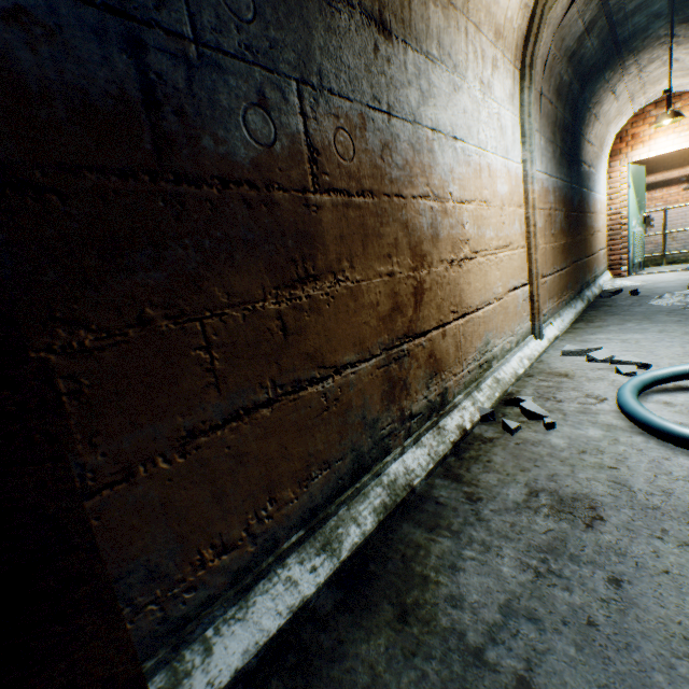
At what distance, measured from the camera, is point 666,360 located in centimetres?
248

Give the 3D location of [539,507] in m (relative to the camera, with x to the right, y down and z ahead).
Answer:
(0.74, 0.62, 1.30)

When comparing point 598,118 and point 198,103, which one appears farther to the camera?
point 598,118

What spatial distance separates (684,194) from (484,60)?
11167 millimetres

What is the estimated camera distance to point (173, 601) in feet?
2.79

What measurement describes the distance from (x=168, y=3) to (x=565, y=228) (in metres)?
4.52

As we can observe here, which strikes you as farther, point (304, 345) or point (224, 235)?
point (304, 345)

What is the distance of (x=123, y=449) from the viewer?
0.77m

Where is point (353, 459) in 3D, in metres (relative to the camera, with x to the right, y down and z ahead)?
(0.04, 0.45, 1.34)

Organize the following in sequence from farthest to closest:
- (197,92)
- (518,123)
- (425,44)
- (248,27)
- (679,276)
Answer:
(679,276) → (518,123) → (425,44) → (248,27) → (197,92)

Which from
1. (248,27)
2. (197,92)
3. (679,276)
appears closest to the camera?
(197,92)

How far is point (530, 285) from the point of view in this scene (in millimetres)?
3006

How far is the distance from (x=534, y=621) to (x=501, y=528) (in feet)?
1.11

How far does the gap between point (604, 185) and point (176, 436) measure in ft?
27.9

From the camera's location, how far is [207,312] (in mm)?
900

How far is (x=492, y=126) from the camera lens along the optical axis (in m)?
2.34

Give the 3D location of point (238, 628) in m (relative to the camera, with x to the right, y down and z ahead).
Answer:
(-0.29, 0.76, 0.93)

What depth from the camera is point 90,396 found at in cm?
72

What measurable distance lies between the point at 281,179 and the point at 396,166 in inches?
26.7

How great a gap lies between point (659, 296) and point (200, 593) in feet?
18.4

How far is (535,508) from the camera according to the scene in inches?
51.2

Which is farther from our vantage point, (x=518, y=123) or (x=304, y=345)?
(x=518, y=123)

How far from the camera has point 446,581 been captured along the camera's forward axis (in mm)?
1067
